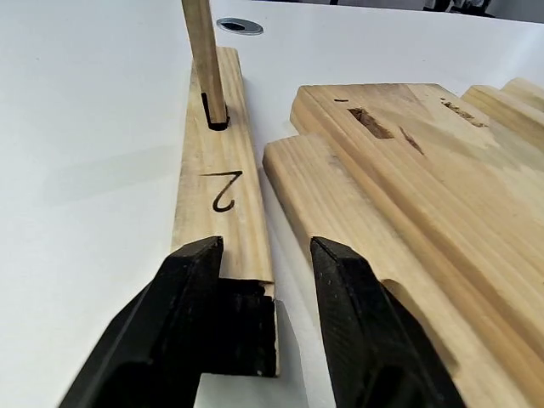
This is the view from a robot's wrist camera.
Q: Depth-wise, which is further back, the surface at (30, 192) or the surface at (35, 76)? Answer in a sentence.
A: Comparing how far the surface at (30, 192) and the surface at (35, 76) are from the camera, the farther is the surface at (35, 76).
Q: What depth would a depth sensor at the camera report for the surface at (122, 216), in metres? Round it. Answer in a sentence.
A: The distance from the camera to the surface at (122, 216) is 0.12 m.
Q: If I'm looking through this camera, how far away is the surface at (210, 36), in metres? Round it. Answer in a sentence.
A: Relative to the camera, the surface at (210, 36) sits at a depth of 0.12 m.
